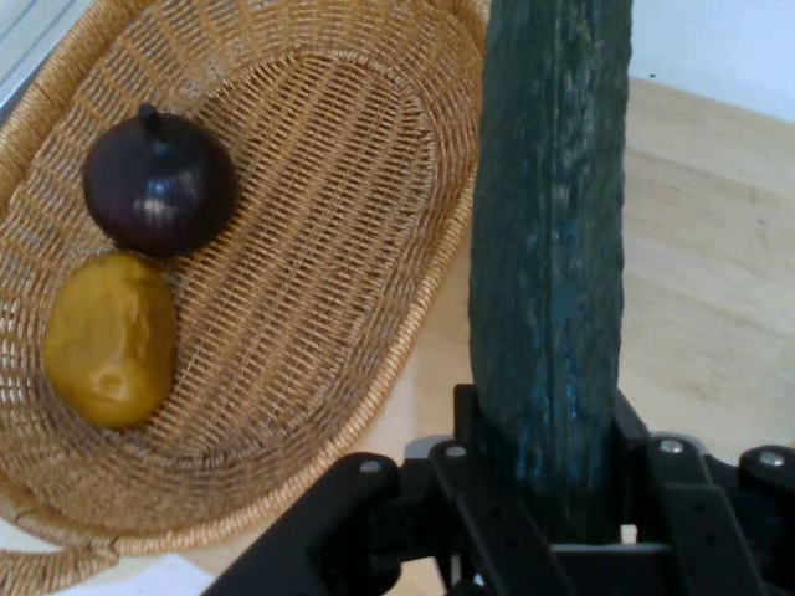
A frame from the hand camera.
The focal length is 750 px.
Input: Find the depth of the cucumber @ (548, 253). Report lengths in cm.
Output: 14.6 centimetres from the camera.
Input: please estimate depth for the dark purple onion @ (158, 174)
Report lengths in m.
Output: Maybe 0.394 metres.
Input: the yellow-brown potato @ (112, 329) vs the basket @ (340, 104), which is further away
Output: That would be the basket.
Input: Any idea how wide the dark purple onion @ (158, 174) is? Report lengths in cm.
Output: Looks like 7.9 centimetres.
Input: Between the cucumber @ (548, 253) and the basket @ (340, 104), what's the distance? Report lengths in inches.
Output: Roughly 13.7 inches in a straight line.
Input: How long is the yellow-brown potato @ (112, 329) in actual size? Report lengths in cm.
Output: It's 9.1 centimetres long.
